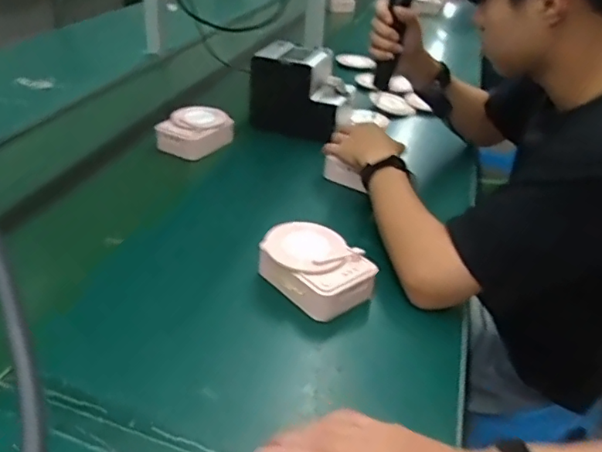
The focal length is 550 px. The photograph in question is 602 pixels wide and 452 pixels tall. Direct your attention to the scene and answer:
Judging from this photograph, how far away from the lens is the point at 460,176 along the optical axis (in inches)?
42.24

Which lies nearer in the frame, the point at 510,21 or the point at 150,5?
the point at 510,21

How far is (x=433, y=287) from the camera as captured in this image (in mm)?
656

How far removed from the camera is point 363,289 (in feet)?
2.21

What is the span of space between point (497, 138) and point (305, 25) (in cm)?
51.8

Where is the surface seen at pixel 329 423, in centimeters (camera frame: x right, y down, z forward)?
(2.1, 14.7, 41.2)

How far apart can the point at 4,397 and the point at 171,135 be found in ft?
1.92

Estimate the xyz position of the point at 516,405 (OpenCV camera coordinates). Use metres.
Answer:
(0.337, 0.280, 0.882)

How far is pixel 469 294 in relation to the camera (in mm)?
646

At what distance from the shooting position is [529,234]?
66.2cm

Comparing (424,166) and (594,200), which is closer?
(594,200)

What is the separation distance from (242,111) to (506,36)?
519 millimetres

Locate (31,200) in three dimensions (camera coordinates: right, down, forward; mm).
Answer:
(-438, -41, 869)

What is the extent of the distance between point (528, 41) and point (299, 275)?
39.7cm

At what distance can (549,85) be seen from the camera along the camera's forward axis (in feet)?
2.39

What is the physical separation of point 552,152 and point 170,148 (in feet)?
2.15

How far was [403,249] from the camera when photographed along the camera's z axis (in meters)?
0.70

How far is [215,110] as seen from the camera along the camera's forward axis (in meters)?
1.05

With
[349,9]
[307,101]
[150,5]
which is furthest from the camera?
[349,9]

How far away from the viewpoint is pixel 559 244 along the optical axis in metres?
0.67

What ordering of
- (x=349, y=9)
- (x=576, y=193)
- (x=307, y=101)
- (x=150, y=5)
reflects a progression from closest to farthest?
(x=576, y=193) → (x=307, y=101) → (x=150, y=5) → (x=349, y=9)

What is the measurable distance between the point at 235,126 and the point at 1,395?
67.6cm

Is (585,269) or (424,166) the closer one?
(585,269)
